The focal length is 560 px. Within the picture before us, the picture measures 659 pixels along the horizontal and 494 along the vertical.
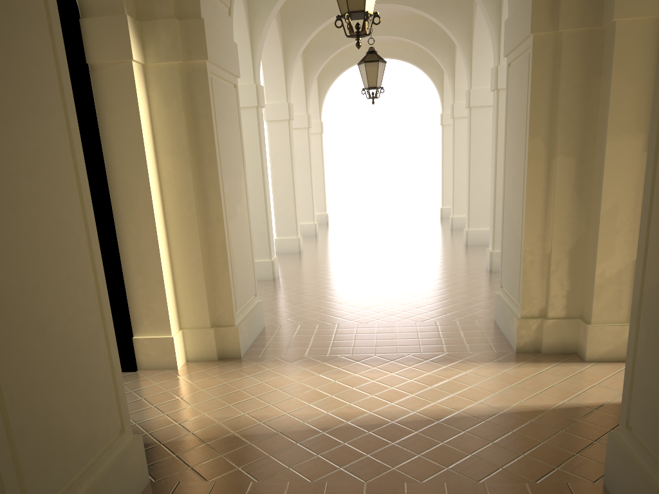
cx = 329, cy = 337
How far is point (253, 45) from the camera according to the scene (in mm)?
11125

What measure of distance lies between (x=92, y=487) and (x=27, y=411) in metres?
0.83

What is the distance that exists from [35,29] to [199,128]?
3.43 m

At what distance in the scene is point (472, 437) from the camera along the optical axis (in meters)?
4.95

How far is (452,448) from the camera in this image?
479 centimetres

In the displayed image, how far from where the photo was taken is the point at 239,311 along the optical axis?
764 centimetres

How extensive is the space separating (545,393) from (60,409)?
177 inches

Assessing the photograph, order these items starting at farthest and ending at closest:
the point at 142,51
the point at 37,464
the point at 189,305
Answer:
the point at 189,305
the point at 142,51
the point at 37,464

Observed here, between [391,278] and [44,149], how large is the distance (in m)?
9.03

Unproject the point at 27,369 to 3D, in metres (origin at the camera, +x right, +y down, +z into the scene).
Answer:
(-1.68, 0.18, 3.15)

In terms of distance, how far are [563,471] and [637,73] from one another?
163 inches

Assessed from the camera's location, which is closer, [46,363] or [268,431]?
[46,363]

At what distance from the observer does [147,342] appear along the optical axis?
7038 mm

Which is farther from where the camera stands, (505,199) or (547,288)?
(505,199)

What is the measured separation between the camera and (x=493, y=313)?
8.77 m

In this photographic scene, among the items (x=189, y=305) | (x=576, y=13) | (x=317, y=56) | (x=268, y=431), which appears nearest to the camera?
(x=268, y=431)

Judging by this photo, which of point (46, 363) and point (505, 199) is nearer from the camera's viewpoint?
point (46, 363)

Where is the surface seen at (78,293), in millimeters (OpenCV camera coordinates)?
(-1638, -282, 3673)

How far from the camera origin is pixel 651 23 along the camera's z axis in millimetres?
5540

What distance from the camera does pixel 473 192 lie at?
15149 millimetres

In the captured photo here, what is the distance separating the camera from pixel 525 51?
6471 mm

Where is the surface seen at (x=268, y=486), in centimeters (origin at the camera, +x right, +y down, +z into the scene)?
(-48, 116, 438)

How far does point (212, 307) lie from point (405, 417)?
10.3 ft
